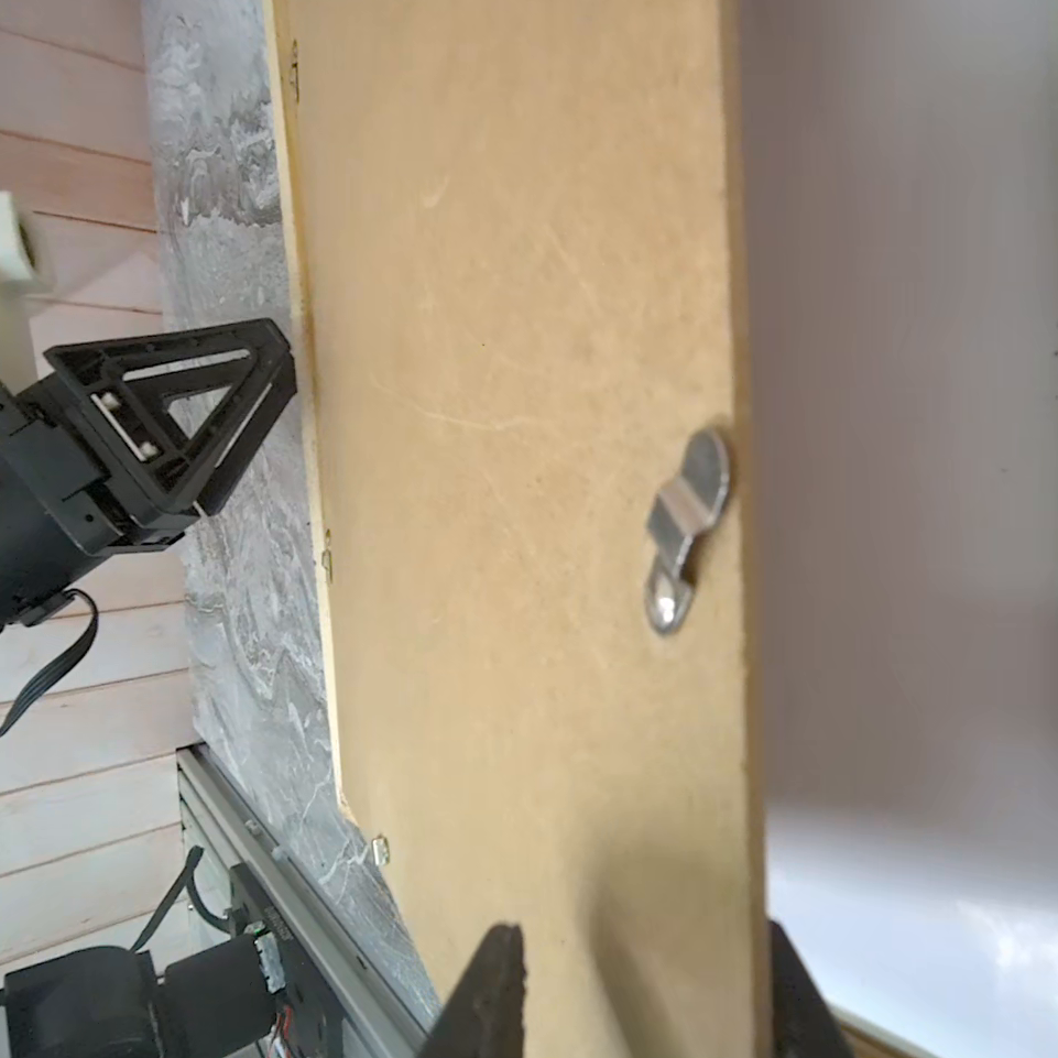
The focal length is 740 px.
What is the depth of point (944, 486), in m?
0.142
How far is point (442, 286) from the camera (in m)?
0.145
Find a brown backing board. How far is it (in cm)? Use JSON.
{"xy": [500, 39], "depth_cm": 11.2}
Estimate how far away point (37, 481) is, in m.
0.261
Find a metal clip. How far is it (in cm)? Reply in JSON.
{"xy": [691, 497], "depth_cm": 7.7}
